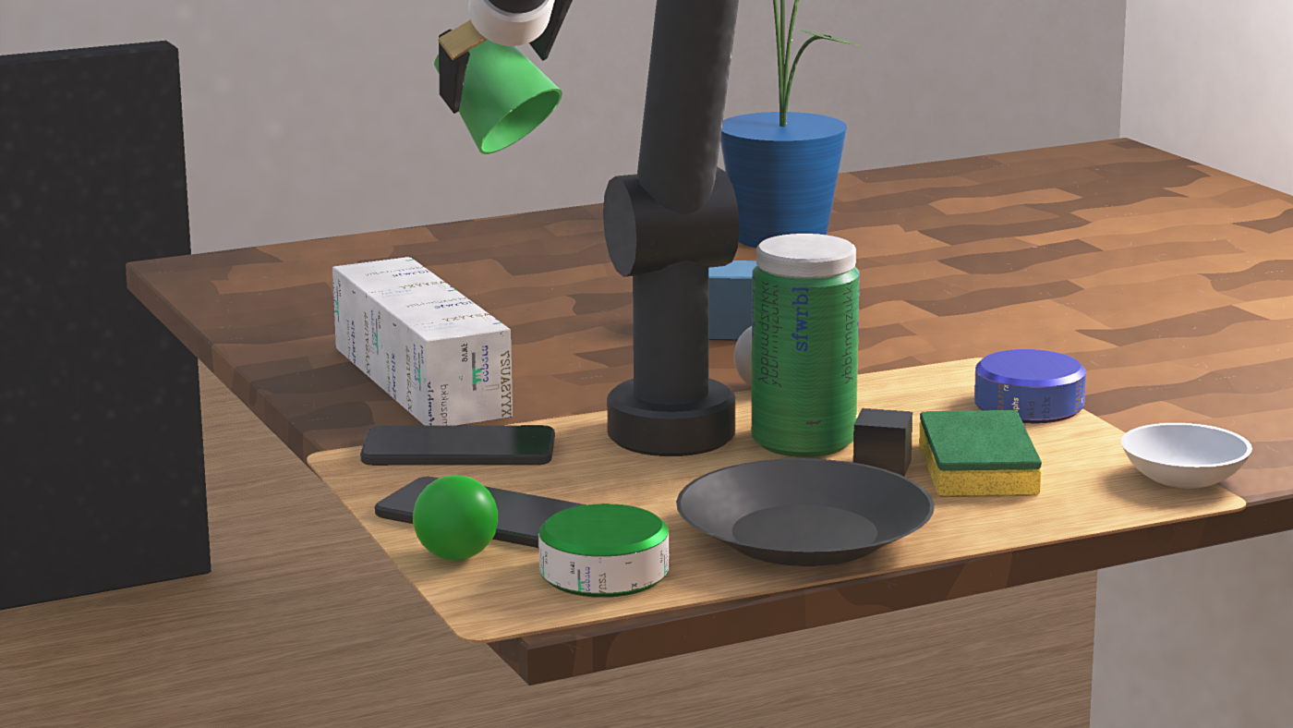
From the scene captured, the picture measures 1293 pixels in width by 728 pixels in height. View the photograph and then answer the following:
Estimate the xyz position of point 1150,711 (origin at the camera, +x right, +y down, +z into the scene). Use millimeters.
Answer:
(583, 403, 3026)

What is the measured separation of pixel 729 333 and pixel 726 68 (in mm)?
414

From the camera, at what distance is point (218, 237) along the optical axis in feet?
17.02

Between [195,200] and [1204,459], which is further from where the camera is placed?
[195,200]

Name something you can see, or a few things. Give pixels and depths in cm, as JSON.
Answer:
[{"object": "block", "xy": [883, 439], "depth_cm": 188.5}, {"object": "box", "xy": [423, 342], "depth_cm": 198.4}]

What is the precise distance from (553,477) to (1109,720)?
55.16 inches

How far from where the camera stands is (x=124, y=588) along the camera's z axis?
3.71 m

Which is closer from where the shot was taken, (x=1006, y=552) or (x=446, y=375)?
(x=1006, y=552)

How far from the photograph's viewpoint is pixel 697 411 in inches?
75.91

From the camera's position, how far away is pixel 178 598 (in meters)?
3.67

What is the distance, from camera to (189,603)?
365.4 cm

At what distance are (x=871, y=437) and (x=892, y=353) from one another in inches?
11.72

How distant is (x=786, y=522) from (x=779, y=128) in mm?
754

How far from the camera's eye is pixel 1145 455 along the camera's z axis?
1903mm

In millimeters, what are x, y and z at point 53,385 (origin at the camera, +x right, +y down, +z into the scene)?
(-812, 30, 3574)

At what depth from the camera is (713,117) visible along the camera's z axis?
1.85m

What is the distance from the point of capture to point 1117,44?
14.444 ft

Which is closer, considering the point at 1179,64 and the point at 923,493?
the point at 923,493
